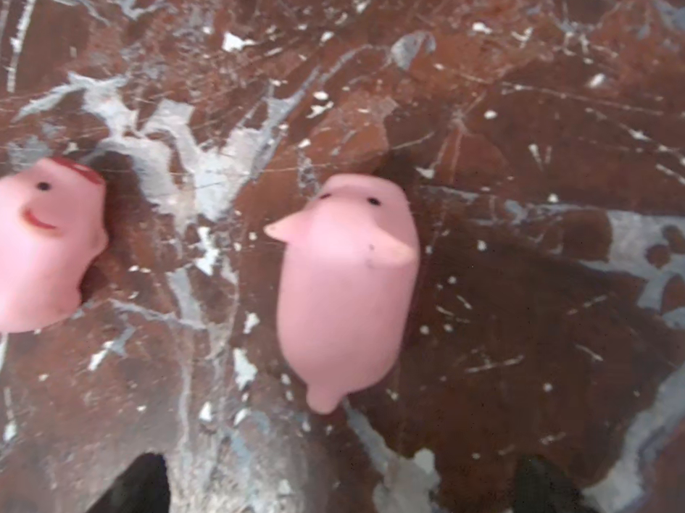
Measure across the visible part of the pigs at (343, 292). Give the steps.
Actual span ≈ 3.0 cm
Opposite edges: (278, 299), (414, 285)
Apparent span = √((414 − 278)² + (299 − 285)²) = 137 px
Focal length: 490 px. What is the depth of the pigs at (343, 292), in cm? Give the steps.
Distance from the camera = focal length × actual span / apparent span = 490 × 3.0 / 137 = 10.7 cm
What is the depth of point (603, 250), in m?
0.115
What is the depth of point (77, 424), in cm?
14.3
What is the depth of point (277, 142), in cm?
13.9
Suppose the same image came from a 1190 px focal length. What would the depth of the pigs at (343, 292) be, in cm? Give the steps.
Distance from the camera = focal length × actual span / apparent span = 1190 × 3.0 / 137 = 26.1 cm
